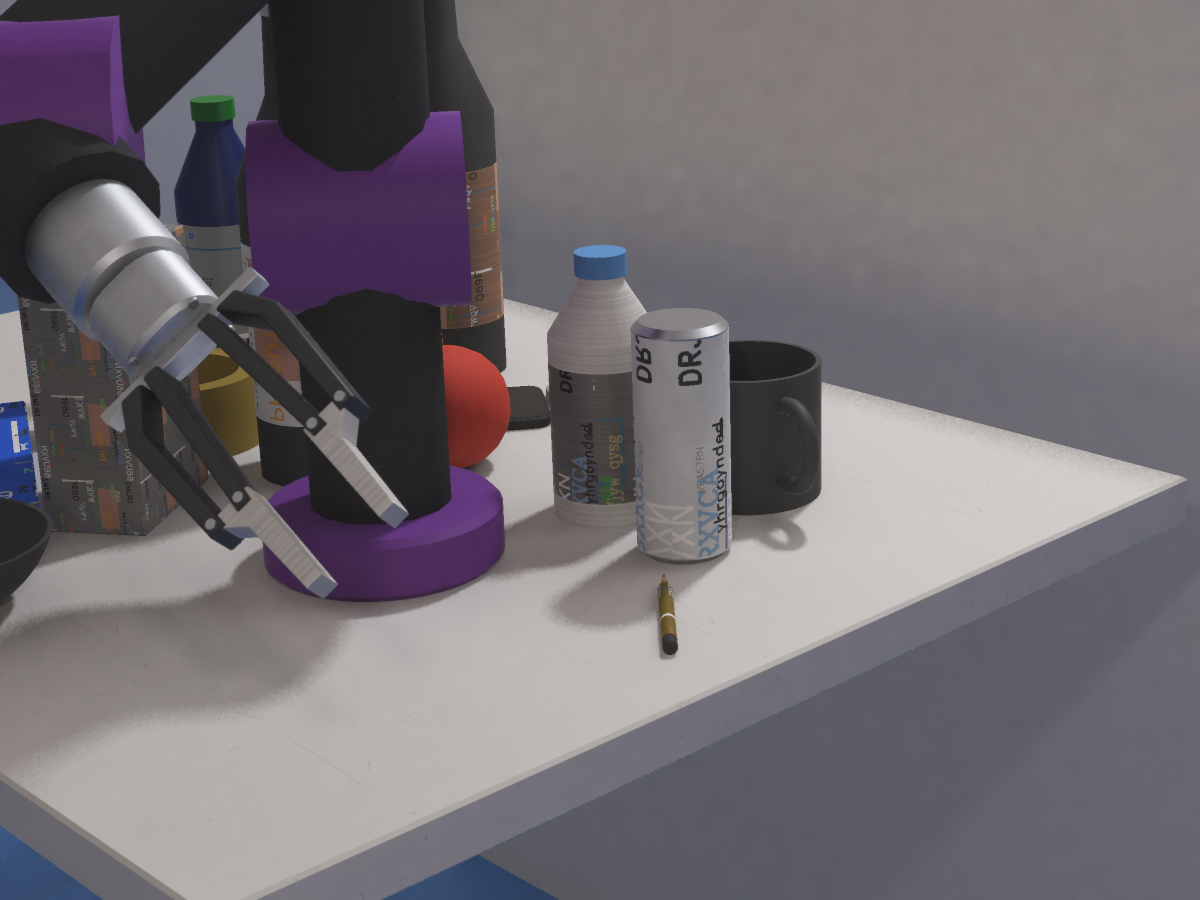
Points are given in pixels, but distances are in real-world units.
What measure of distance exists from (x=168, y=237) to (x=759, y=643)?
36.9 cm

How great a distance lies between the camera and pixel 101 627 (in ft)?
3.662

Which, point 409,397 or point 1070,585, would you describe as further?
point 1070,585

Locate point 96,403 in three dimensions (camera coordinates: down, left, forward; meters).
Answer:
(-0.027, 0.288, 1.218)

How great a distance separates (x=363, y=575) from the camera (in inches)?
44.37

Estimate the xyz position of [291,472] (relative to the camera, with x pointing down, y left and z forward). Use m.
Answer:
(0.014, 0.190, 1.307)

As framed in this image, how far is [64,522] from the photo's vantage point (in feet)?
4.094

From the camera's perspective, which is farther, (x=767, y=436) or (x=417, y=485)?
(x=767, y=436)

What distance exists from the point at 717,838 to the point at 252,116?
10.647 ft

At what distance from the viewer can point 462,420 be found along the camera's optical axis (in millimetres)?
1290

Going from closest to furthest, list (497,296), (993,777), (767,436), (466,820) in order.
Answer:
1. (466,820)
2. (767,436)
3. (497,296)
4. (993,777)

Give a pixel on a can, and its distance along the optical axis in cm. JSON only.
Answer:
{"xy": [682, 435], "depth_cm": 114.2}

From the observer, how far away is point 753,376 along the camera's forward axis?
4.262ft

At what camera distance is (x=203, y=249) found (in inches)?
57.50

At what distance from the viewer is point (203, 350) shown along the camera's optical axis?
2.894ft

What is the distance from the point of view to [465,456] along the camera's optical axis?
1305 millimetres

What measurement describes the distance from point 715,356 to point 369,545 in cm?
20.9

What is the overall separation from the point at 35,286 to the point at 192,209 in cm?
54.7
